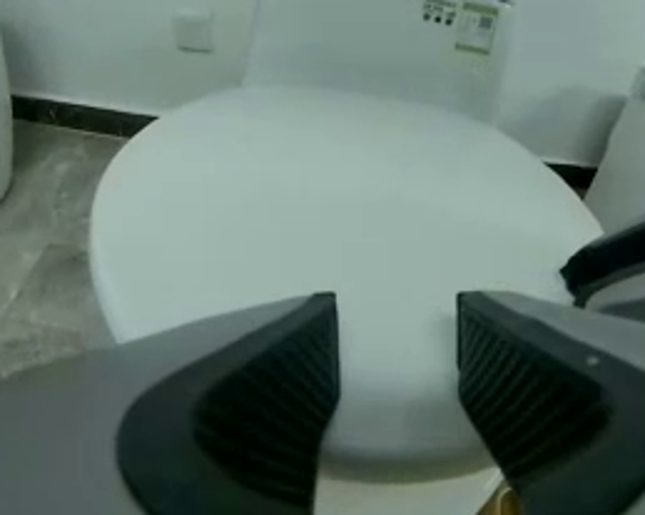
What's the depth to the surface at (476, 361)? [inches]
4.4 inches
Quick sanity check: the surface at (606, 185) more than 16 inches out from the camera? True or false?
True
Which is closer: the tank at pixel (364, 11), the surface at (586, 105)?
The tank at pixel (364, 11)
